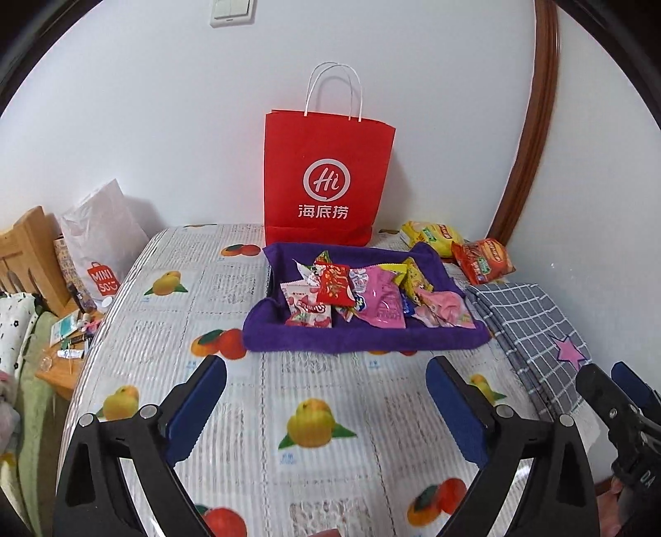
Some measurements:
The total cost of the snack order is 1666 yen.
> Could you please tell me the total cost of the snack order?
1666 yen
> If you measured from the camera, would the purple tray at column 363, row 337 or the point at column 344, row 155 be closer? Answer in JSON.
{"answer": "purple tray at column 363, row 337"}
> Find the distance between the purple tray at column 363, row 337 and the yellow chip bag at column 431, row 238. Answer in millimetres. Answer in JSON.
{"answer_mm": 339}
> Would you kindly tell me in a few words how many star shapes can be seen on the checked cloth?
One star
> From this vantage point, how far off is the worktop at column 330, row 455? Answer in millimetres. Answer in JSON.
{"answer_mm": 230}
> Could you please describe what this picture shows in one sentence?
A table with a fruit-patterned cover holds a purple tray of colourful snack packets, a red paper bag, two more snack bags and a folded checked cloth, with dark gripper jaws in the foreground.
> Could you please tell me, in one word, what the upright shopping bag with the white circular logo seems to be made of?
Paper
